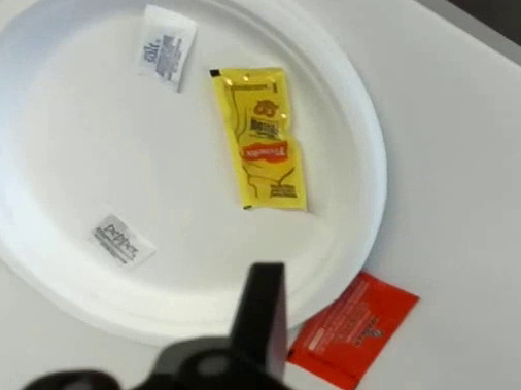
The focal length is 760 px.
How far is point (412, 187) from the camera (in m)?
0.40
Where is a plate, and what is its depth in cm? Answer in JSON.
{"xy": [50, 140], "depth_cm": 39.9}
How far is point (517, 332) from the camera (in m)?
0.43
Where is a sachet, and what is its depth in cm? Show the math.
Pixel: (262, 140)
Endpoints: (229, 146), (291, 134)
Size in the image = √((291 − 229)² + (146 − 134)²) = 63 px
Real size ≈ 3.4 cm
Depth = focal length × real size / size in the image = 760 × 3.4 / 63 = 41.0 cm
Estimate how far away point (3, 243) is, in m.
0.41
